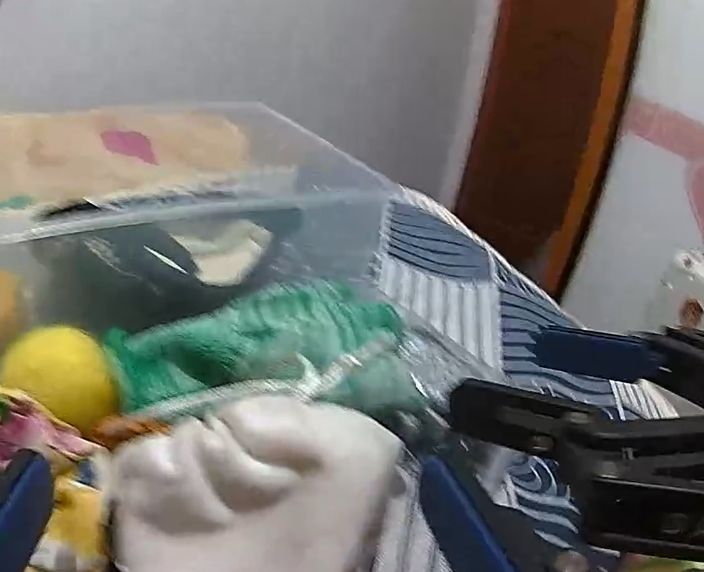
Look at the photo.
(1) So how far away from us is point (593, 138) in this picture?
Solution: 125.8cm.
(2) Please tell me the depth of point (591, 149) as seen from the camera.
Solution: That's 127.0cm.
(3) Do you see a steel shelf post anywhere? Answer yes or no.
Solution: no
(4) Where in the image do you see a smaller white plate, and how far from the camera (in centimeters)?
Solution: I can't find the smaller white plate in this picture.
